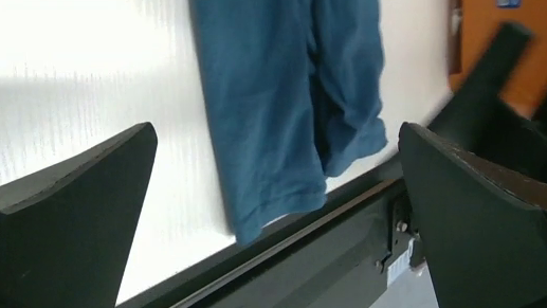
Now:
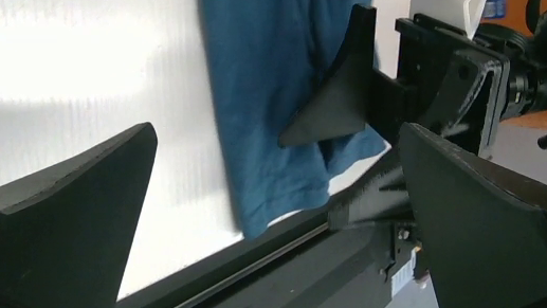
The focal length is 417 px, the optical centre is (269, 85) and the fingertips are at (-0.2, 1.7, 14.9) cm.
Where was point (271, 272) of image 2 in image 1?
[265, 272]
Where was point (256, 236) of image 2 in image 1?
[250, 240]
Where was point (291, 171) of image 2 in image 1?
[287, 175]
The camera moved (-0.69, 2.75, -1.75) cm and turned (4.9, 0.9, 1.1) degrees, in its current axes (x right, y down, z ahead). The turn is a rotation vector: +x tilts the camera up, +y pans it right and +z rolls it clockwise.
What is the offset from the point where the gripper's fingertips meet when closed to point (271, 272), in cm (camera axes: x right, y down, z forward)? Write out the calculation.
Same point in image 1: (265, 272)
Lens distortion: small
With the camera's turn undone = (265, 272) rotated by (-4.9, -0.9, -1.1) degrees = (262, 317)
Shift in y = 317 - 272 = 45 px
Pixels from centre = 317 - 85 = 232 px
Depth = (focal length * move down - pixels from centre * move ahead) / shift = (417 * 2.75 - 232 * (-1.75)) / 45 = (1146.75 - (-406)) / 45 = 1552.75 / 45 = 34.5 cm
Right of the camera = (x - centre x) * depth / focal length = (271 - 269) * 34.5 / 417 = 0.2 cm
Down from the camera = (y - centre y) * depth / focal length = (272 - 85) * 34.5 / 417 = 15.5 cm
From the fingertips = (right, down, depth) - fingertips = (0.2, 15.5, 34.5) - (-0.2, 1.7, 14.9) = (0.4, 13.8, 19.6) cm
Between the fingers? no
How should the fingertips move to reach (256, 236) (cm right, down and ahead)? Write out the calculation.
Same point in image 1: (250, 240)
Lens distortion: small
With the camera's turn undone = (250, 240) rotated by (-4.9, -0.9, -1.1) degrees = (246, 283)
Shift in y = 283 - 236 = 47 px
Pixels from centre = 283 - 85 = 198 px
Depth = (focal length * move down - pixels from centre * move ahead) / shift = (417 * 2.75 - 198 * (-1.75)) / 47 = (1146.75 - (-346.5)) / 47 = 1493.25 / 47 = 31.8 cm
Right of the camera = (x - centre x) * depth / focal length = (256 - 269) * 31.8 / 417 = -1.0 cm
Down from the camera = (y - centre y) * depth / focal length = (236 - 85) * 31.8 / 417 = 11.5 cm
From the fingertips = (right, down, depth) - fingertips = (-1.0, 11.5, 31.8) - (-0.2, 1.7, 14.9) = (-0.8, 9.8, 16.9) cm
Between the fingers? no
